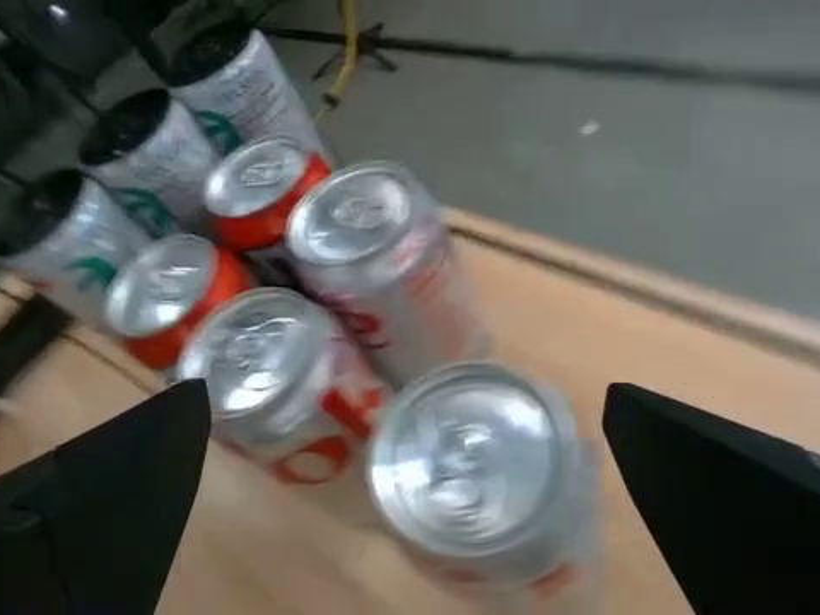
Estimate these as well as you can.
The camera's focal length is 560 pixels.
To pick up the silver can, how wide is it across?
2.4 inches.
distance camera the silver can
5.9 inches.
